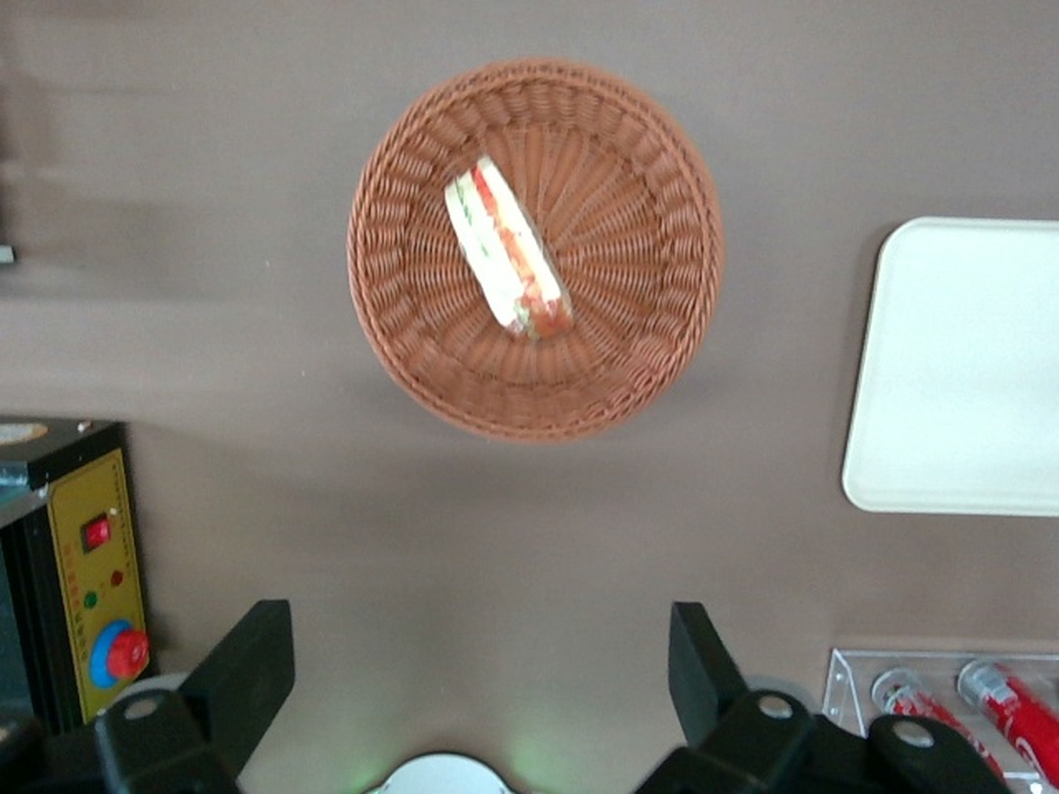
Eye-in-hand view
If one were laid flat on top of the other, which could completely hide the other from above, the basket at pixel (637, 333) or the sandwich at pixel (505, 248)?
the basket
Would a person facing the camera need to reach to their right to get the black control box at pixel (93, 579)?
yes
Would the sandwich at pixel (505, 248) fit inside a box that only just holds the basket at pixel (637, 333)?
yes
